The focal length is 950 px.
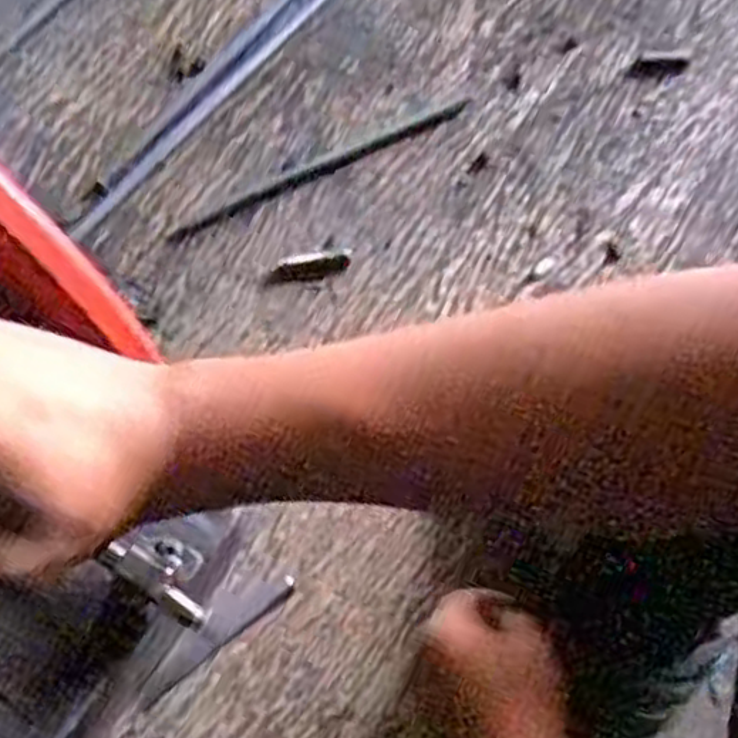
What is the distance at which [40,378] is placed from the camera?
28.7 cm

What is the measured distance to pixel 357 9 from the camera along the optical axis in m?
0.897

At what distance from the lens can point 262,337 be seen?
77.0 cm

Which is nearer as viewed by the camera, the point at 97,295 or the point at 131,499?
the point at 131,499

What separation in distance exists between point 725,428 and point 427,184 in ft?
1.815

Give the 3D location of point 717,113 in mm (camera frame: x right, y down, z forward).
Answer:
(307, -226, 914)

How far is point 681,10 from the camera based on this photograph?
0.957 m

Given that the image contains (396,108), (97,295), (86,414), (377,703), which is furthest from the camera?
(396,108)

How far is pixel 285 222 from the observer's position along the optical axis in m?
0.811

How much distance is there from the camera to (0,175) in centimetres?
36.0

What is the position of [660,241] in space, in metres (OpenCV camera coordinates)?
(0.244, -0.106, 0.854)

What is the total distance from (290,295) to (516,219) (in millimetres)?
209

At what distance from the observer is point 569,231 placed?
2.787 ft

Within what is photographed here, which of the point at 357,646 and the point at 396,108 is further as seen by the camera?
the point at 396,108

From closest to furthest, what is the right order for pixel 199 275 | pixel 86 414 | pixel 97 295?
pixel 86 414
pixel 97 295
pixel 199 275

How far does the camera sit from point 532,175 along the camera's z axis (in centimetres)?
86.3

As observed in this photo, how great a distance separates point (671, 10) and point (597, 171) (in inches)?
7.74

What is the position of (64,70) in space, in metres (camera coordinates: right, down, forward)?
(-0.271, -0.263, 0.843)

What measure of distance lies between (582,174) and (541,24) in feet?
0.523

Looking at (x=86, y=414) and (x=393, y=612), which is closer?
(x=86, y=414)

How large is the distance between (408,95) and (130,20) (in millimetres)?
261

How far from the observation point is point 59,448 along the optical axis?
27.7 cm

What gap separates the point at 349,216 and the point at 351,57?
6.35 inches
